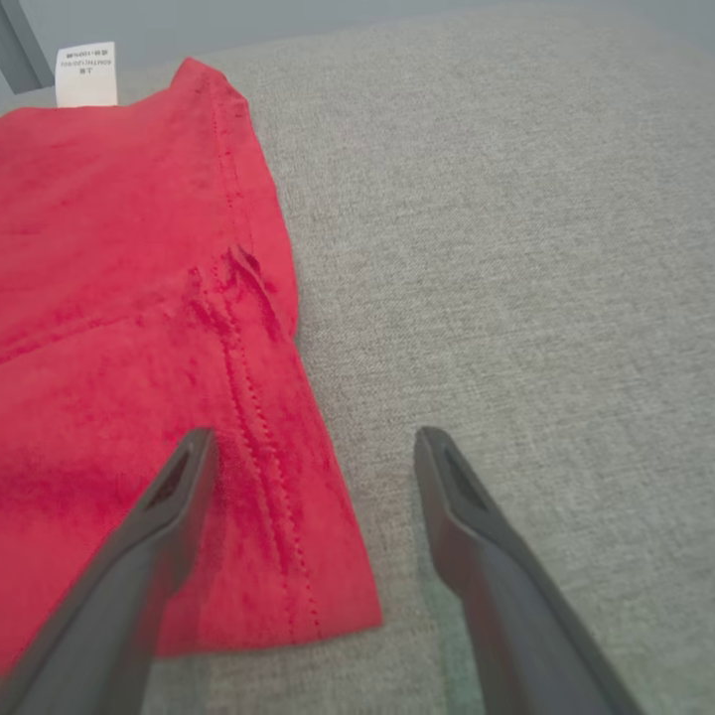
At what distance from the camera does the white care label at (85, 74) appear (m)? About 0.210 m
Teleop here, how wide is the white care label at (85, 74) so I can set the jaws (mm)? About 26 mm
